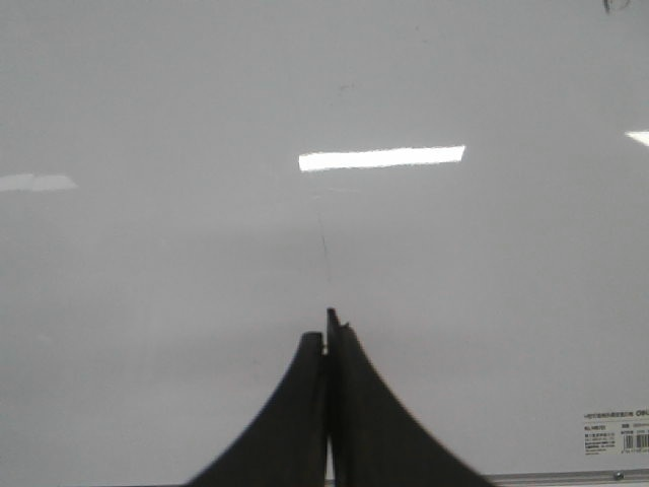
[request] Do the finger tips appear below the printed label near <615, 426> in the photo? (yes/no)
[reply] no
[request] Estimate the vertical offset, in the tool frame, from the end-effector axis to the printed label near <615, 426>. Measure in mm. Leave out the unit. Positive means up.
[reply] -158
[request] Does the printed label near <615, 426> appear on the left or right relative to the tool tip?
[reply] right
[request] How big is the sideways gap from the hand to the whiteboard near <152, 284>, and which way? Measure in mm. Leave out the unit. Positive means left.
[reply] 114
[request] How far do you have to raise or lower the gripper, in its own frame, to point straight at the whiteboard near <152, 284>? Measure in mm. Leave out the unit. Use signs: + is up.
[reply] -75
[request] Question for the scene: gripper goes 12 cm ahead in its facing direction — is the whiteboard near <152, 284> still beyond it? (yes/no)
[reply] yes
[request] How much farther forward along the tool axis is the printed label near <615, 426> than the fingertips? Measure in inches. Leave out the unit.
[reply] 6.3
